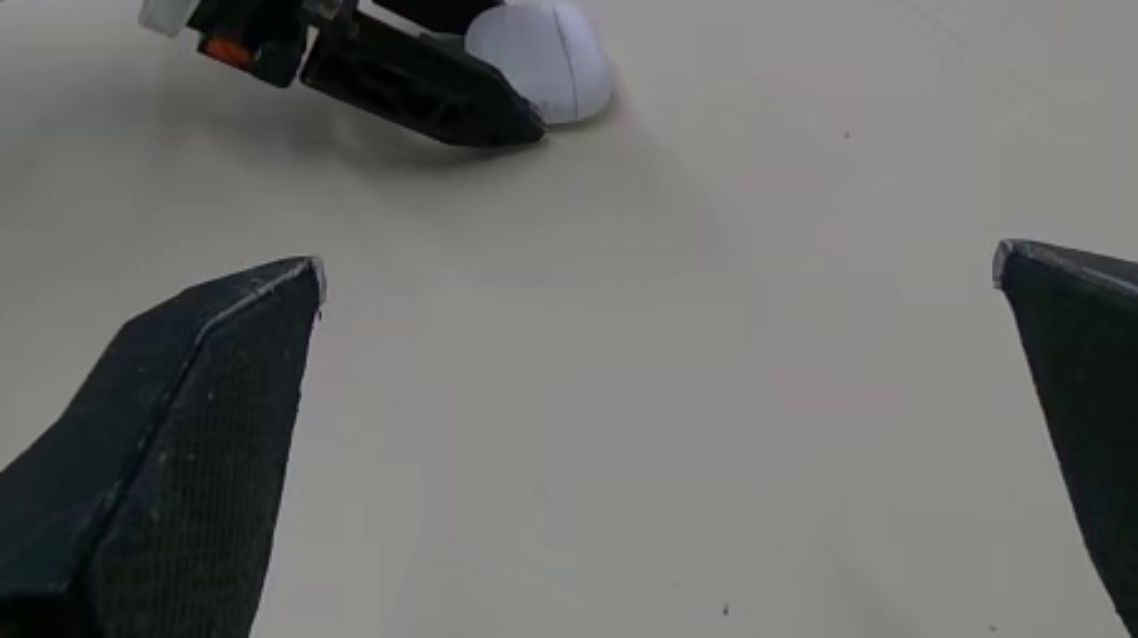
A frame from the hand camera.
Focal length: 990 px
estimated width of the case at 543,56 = 49 millimetres
